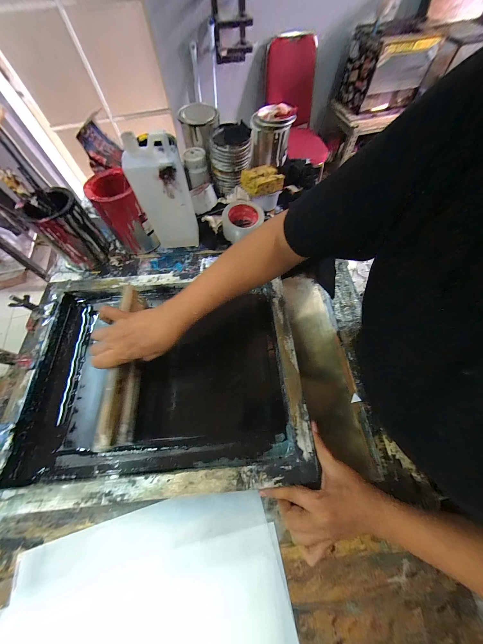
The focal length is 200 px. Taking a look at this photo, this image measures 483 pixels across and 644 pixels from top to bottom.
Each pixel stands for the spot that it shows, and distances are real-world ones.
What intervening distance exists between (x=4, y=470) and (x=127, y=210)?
1.616 ft

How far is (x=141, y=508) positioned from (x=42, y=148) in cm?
218.9

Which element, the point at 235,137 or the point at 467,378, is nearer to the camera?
the point at 467,378

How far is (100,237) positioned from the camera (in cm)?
50.2

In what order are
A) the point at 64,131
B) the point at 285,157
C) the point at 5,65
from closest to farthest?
the point at 285,157 < the point at 5,65 < the point at 64,131

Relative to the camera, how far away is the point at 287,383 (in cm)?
36.1

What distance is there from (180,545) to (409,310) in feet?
1.985

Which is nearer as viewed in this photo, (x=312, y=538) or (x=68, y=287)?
(x=312, y=538)

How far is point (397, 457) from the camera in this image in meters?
0.339

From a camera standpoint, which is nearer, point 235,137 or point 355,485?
point 355,485

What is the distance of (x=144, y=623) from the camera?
263 mm

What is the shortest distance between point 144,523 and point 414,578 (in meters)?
0.387

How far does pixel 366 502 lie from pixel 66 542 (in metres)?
0.436

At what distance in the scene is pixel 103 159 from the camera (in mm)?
457

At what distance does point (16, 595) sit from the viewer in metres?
0.275

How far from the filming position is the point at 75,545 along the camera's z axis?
29.9 centimetres

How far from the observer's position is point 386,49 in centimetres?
122.4

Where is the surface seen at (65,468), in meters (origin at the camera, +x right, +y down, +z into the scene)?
(-0.290, 0.240, 0.335)

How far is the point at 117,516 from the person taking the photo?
313 millimetres

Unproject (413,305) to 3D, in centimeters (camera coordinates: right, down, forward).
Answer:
(38.3, -3.7, 45.4)

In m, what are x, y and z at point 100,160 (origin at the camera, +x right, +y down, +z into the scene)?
(-0.316, -0.363, 0.459)

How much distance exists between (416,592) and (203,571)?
287mm

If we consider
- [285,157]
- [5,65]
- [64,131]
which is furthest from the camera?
[64,131]
